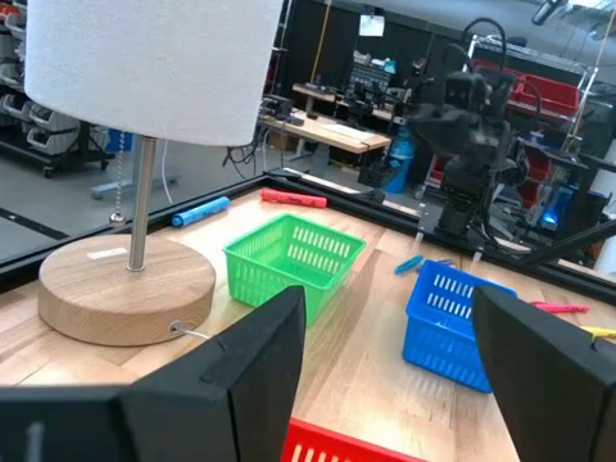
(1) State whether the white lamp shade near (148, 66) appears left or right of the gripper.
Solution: Left.
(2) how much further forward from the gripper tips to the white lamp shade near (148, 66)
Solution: 0.185m.
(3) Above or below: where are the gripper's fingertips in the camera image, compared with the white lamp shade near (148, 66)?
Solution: Below.
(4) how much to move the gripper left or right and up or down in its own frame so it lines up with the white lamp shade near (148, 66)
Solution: 0.142m to the left / 0.067m up.
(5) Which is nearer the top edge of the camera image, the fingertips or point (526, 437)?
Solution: The fingertips.
